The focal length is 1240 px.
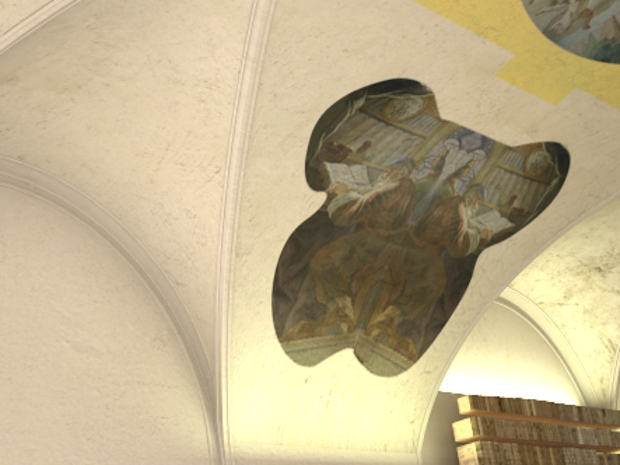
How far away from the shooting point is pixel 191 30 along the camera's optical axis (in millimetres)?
10311

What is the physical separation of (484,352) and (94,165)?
6.88 m

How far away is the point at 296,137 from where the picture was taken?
11.4m

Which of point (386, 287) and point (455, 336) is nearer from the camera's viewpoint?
point (386, 287)

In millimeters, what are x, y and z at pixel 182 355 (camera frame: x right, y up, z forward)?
(-1242, -1202, 12222)

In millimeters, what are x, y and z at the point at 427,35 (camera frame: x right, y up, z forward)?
(1063, 1765, 11251)

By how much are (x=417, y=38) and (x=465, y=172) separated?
2287 mm

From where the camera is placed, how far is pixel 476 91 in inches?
480

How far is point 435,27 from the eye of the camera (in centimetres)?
1120

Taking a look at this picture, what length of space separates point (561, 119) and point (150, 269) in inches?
182

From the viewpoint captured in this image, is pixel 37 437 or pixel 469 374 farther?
pixel 469 374

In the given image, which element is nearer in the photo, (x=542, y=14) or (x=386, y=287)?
(x=542, y=14)

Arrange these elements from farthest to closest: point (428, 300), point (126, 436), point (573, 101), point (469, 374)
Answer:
point (469, 374), point (428, 300), point (573, 101), point (126, 436)

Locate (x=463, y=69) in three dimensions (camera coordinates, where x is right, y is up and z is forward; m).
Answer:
(1.47, 1.55, 11.85)

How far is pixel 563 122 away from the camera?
13266 mm

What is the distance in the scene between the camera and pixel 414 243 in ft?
43.8

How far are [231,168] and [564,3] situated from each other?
3445 millimetres

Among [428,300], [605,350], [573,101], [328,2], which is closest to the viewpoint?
[328,2]

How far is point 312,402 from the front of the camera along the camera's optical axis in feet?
42.8

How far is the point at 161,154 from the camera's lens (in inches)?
447

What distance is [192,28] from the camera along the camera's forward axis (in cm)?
1030

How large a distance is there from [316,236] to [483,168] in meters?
2.11

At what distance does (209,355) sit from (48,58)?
3.49 m
